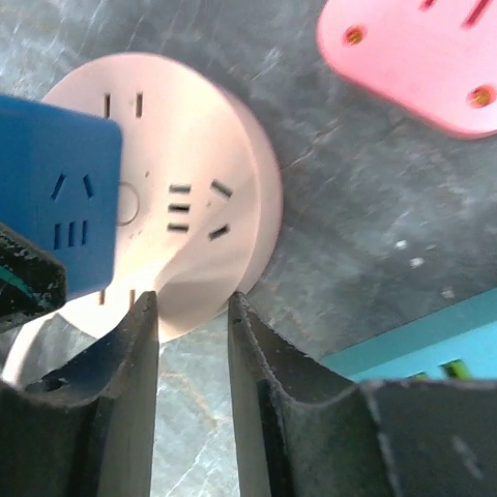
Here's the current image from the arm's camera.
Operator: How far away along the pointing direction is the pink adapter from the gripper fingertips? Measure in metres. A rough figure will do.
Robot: roughly 0.04 metres
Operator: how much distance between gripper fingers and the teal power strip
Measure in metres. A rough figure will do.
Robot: roughly 0.08 metres
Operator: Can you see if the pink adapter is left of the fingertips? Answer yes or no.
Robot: no
